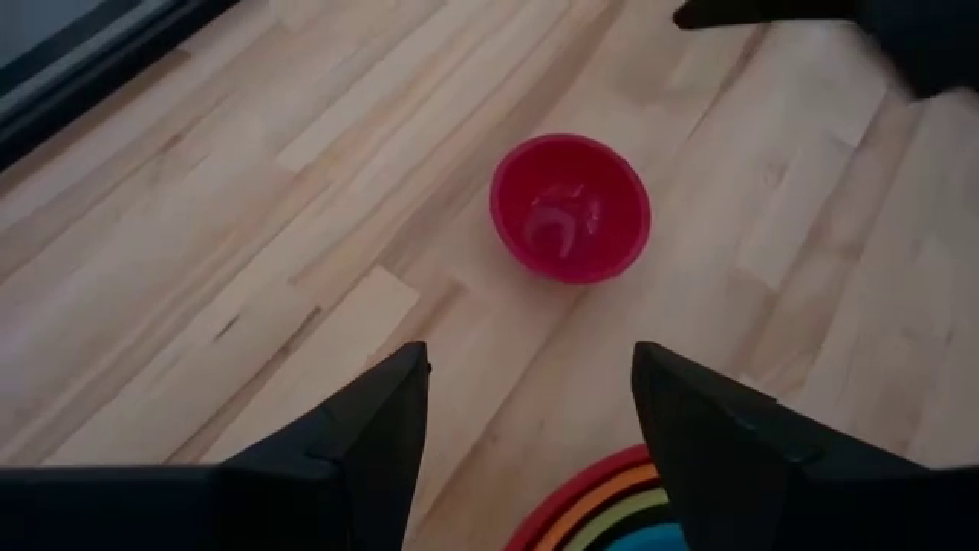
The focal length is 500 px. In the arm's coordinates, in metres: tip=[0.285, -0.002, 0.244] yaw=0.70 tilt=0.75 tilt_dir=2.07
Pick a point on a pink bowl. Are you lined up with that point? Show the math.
Pink bowl: pixel (569, 207)
Spot straight below the gripper: (442, 442)
Offset right in the picture ≈ 0.091 m
Offset up in the picture ≈ 0.177 m
Picture right, in the arm's axes = (cos(yaw), sin(yaw)) = (cos(0.70), sin(0.70)) = (0.765, 0.644)
Picture up, in the arm's axes = (-sin(yaw), cos(yaw)) = (-0.644, 0.765)
Move = offset right × picture right + offset up × picture up = 0.091 × (0.765, 0.644) + 0.177 × (-0.644, 0.765) = (-0.044, 0.194) m
Target = tip + move = (0.285, -0.002) + (-0.044, 0.194) = (0.241, 0.192) m
Length of the move = √((-0.044)² + 0.194²) = 0.199 m
Lined up (within 0.02 m)? 0.199 ≥ 0.02, so no
